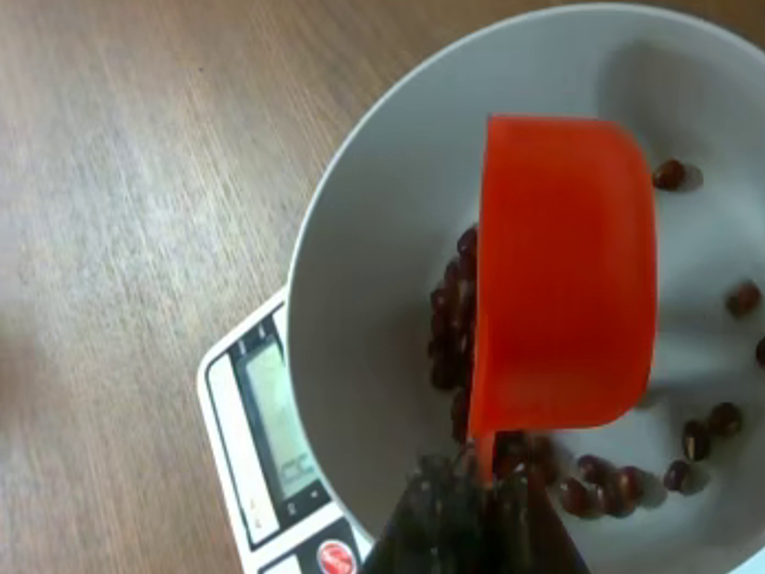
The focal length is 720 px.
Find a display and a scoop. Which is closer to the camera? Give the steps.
Display: pixel (269, 385), depth ≈ 24.1 cm
Scoop: pixel (568, 287), depth ≈ 10.7 cm
Comparison: 10.7 < 24.1
Answer: scoop
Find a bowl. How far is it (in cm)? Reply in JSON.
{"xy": [636, 67], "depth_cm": 15.7}
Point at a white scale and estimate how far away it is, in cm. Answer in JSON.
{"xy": [304, 546], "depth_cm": 21.9}
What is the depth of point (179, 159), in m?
0.32
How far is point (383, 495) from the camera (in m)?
0.15
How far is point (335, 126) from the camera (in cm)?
28.9
